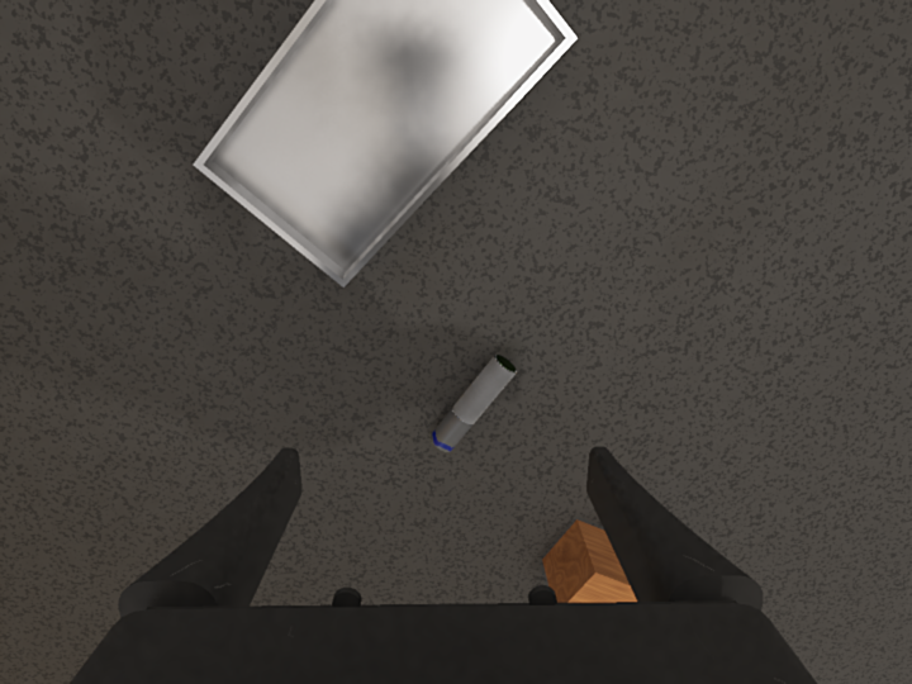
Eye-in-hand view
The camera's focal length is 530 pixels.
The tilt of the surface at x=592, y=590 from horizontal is 0 degrees.
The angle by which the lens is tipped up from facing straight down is 27 degrees.
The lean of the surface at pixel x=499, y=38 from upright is 90 degrees.
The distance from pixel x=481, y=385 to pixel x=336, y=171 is 9.0 cm.
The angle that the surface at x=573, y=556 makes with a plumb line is 0 degrees.
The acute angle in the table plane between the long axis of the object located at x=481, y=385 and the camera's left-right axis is 55 degrees.
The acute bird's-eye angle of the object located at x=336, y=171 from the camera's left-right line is 45 degrees.
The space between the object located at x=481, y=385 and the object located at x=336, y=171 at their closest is 5.9 cm.
